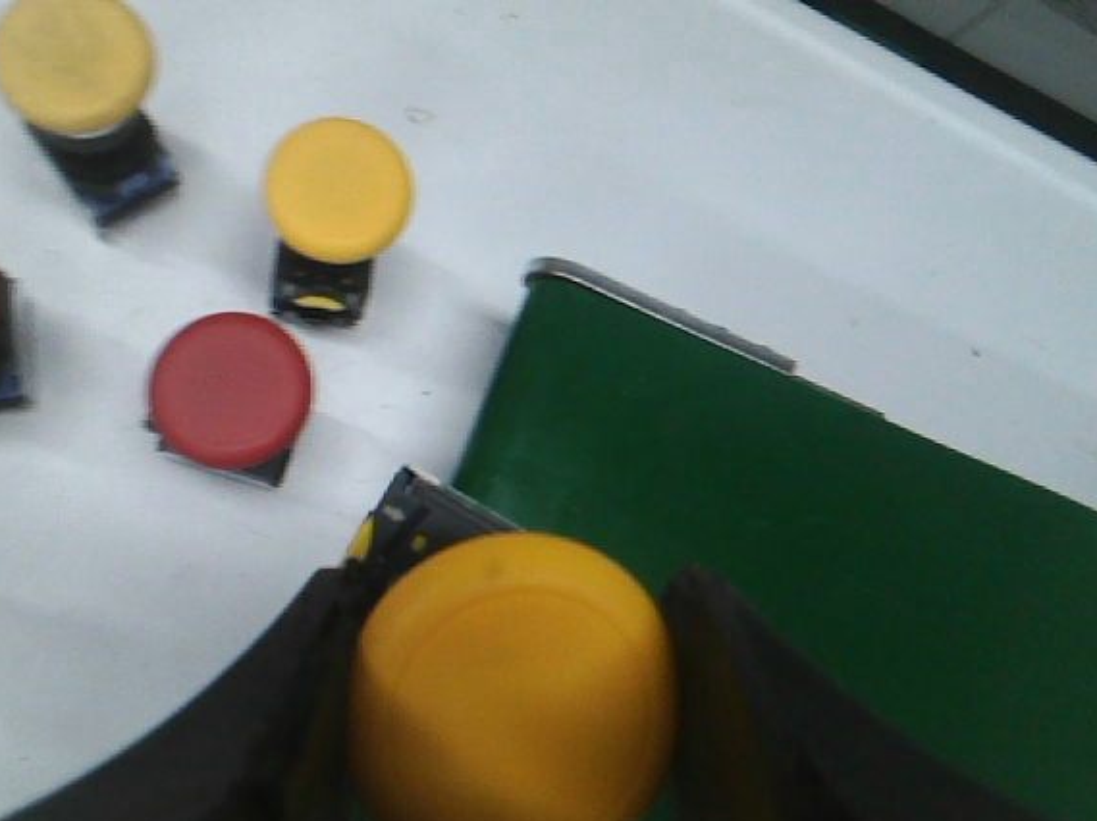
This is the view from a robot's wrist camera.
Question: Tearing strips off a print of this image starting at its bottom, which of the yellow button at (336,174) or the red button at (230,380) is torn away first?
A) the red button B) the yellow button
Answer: A) the red button

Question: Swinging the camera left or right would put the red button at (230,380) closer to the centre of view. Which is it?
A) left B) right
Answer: A) left

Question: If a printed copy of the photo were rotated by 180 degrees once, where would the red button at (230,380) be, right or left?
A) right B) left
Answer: A) right

